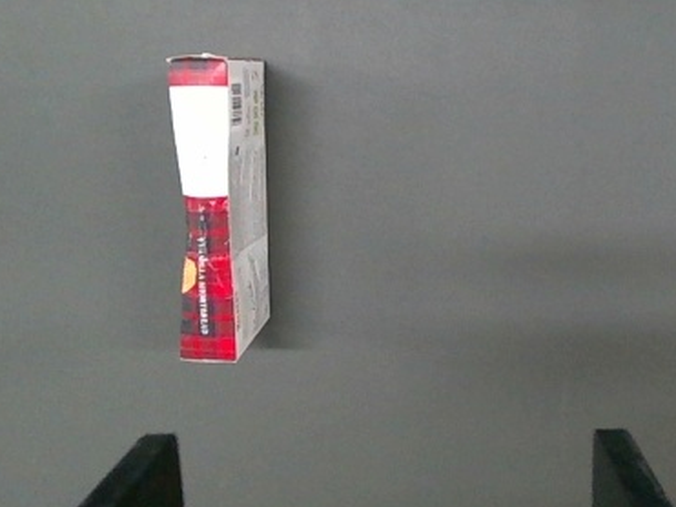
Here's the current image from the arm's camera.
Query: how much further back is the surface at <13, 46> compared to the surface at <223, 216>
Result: 8.6 centimetres
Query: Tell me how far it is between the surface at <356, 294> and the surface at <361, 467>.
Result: 15.1 centimetres
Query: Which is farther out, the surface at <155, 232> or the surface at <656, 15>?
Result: The surface at <155, 232>
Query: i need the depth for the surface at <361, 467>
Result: 60.8 centimetres
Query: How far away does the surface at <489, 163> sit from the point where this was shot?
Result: 53.4 centimetres
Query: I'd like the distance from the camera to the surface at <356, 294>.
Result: 57.3 centimetres
